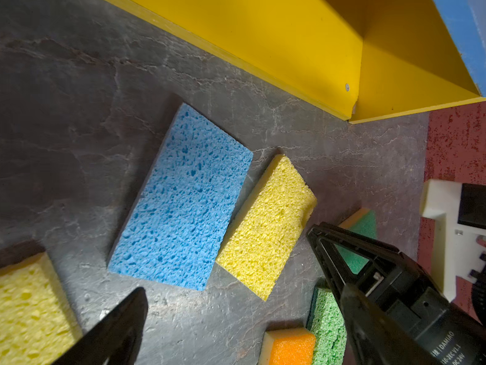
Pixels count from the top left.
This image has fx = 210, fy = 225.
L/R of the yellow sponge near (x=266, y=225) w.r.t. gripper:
Right.
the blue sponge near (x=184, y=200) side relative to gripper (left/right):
Left.
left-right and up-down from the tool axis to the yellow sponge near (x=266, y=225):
2.2 cm right / 4.6 cm down.
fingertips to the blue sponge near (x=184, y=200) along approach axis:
7.3 cm.
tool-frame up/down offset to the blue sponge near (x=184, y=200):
0.2 cm up.
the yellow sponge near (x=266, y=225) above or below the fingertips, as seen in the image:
Above.
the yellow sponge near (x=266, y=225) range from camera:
20.9 cm.
